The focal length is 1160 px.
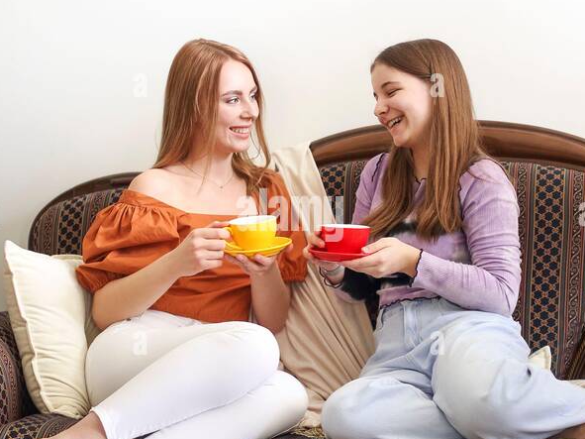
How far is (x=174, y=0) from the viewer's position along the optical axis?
120 inches

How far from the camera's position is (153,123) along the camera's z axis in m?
3.08

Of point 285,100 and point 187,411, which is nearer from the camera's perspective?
point 187,411

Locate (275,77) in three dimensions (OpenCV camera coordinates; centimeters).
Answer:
(-4, -36, 300)

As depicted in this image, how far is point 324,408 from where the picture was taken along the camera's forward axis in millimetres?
2211

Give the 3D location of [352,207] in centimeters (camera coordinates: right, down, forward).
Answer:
(14, -3, 276)

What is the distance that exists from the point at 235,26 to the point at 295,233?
0.68 metres

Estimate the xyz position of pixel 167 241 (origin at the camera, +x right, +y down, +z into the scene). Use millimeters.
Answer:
(-271, 48, 2527)

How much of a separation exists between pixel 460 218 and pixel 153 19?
1.07 m

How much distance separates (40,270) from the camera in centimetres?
259

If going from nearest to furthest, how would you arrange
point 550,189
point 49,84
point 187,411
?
point 187,411
point 550,189
point 49,84

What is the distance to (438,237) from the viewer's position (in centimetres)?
248

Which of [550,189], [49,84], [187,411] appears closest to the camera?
[187,411]

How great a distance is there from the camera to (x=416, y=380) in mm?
2305

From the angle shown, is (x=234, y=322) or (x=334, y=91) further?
(x=334, y=91)

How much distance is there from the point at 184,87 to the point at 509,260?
0.81 metres

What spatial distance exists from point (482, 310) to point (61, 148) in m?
1.31

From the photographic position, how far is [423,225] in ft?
8.07

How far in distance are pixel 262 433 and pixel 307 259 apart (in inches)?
19.4

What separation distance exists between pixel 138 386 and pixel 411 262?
0.60 m

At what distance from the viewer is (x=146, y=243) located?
255cm

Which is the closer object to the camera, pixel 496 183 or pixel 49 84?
pixel 496 183

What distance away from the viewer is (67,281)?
2605mm
